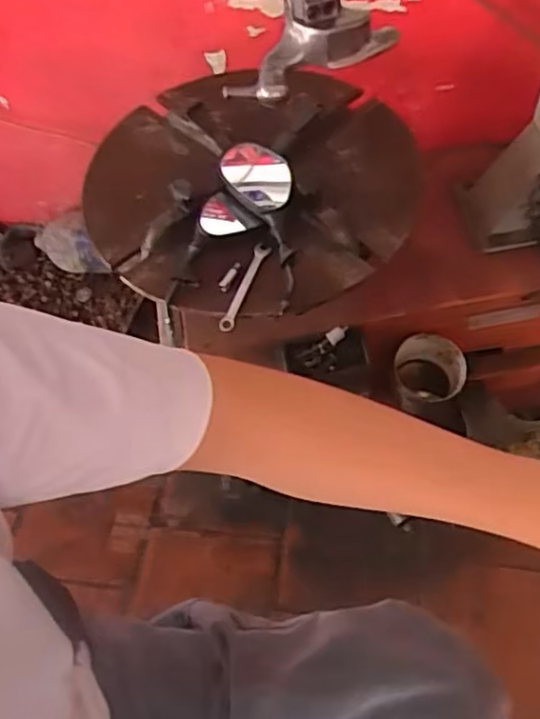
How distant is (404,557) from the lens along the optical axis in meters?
1.50

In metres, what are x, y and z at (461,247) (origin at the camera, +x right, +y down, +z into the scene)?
(0.353, -0.208, 1.231)

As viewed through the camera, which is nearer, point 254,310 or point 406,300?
point 254,310

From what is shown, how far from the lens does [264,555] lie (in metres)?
1.51

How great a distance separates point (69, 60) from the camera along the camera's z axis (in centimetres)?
145.5

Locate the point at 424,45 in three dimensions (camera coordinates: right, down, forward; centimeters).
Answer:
(31.1, -63.4, 133.4)

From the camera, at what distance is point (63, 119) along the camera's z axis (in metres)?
1.58

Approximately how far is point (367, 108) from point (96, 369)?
927mm

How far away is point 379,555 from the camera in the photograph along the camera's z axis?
59.58 inches

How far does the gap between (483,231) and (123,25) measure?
85.1cm

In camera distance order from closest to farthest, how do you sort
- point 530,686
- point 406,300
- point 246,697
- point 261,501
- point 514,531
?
point 514,531, point 246,697, point 406,300, point 530,686, point 261,501

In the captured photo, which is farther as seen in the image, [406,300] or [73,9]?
[73,9]

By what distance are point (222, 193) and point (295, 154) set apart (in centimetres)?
14.2

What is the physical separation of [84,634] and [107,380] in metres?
0.33

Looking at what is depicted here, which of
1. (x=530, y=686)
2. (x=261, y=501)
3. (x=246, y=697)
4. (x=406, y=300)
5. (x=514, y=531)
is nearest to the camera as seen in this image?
(x=514, y=531)

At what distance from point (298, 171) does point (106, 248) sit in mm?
313

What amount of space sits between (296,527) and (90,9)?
1.18m

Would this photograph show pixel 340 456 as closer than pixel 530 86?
Yes

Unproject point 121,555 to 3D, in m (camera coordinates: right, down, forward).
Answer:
(-0.336, 0.443, 1.576)

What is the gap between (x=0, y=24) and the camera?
1.39 meters

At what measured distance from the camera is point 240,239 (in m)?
0.98

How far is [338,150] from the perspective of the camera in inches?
43.12

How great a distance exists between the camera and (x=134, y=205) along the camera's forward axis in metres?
1.06
